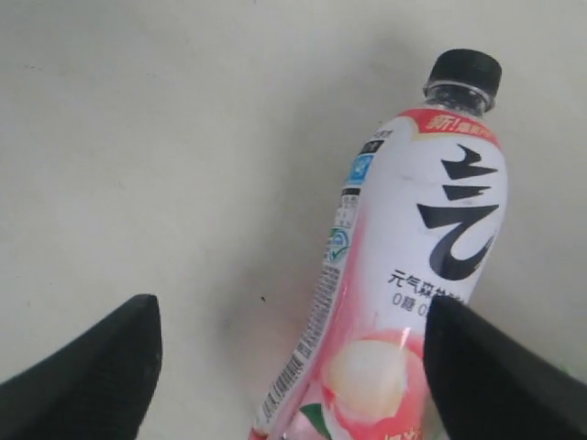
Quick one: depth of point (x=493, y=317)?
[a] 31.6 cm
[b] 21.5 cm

[b] 21.5 cm

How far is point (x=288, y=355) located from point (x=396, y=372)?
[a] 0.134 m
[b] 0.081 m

[b] 0.081 m

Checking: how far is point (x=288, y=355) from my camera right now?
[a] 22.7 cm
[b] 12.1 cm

[a] 22.7 cm

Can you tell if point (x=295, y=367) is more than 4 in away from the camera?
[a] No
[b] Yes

[b] Yes

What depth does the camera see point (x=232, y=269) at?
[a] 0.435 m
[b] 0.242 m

[b] 0.242 m

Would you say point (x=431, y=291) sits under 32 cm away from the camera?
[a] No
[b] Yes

[b] Yes

